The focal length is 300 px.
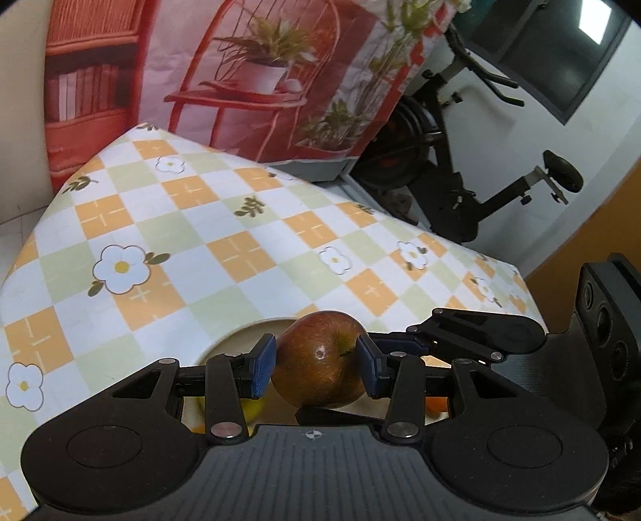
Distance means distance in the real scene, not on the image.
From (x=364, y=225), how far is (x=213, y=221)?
0.226 m

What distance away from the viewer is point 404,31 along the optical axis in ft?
2.523

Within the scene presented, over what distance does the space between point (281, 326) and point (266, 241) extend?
0.124 metres

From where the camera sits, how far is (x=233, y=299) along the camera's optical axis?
269 millimetres

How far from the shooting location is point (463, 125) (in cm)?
128.8

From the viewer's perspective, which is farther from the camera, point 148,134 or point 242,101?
point 242,101

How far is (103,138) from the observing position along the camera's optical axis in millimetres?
479

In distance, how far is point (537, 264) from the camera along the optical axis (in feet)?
4.126

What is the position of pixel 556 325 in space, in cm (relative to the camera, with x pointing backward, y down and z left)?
(-78.0, 19.0, -84.3)

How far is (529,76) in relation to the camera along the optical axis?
101.3 centimetres

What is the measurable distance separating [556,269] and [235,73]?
1.105 metres

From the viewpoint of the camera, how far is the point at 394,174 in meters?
1.367

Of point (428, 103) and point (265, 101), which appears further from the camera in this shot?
point (428, 103)

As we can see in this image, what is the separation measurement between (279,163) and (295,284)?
31.99 inches

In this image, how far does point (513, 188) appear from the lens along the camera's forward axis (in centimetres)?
100.4

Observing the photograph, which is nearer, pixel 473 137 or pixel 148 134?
pixel 148 134

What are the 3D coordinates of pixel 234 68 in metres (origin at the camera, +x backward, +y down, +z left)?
(-0.580, -0.483, 0.191)
